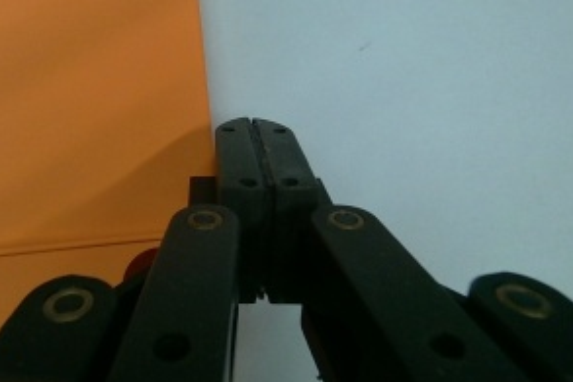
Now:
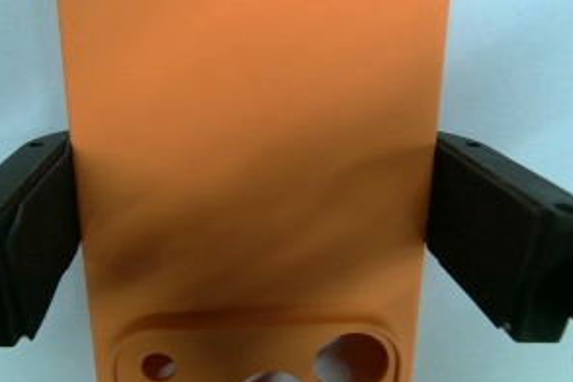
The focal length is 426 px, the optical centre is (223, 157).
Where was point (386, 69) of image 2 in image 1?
[155, 31]
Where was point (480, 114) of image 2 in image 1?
[249, 84]
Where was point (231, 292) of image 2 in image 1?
[27, 226]
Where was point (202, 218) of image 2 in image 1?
[1, 150]
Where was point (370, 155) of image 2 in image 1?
[150, 95]
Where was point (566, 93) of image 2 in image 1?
[311, 69]
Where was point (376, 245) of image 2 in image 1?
[164, 175]
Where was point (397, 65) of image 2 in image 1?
[164, 28]
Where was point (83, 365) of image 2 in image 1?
out of view
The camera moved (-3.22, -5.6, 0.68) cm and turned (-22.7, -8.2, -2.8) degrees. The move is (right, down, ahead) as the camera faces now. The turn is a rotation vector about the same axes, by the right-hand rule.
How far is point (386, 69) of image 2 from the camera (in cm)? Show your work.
Match in image 1: (155, 31)
Lens distortion: small
Corrected for the turn = (155, 31) rotated by (22.7, 8.2, 2.8) degrees = (221, -189)
Shift in y = -189 − 69 = -258 px
Pixels from centre = -189 − 157 = -346 px
Depth = (focal length × move down − pixels from centre × move ahead) / shift = (426 × (-5.6) − (-346) × 0.68) / (-258) = (-2385.6 − (-235.28)) / (-258) = -2150.32 / (-258) = 8.3 cm
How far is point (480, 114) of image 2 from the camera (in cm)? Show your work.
Match in image 1: (249, 84)
Lens distortion: small
Corrected for the turn = (249, 84) rotated by (22.7, 8.2, 2.8) degrees = (331, -115)
Shift in y = -115 − 114 = -229 px
Pixels from centre = -115 − 157 = -272 px
Depth = (focal length × move down − pixels from centre × move ahead) / shift = (426 × (-5.6) − (-272) × 0.68) / (-229) = (-2385.6 − (-184.96)) / (-229) = -2200.64 / (-229) = 9.6 cm
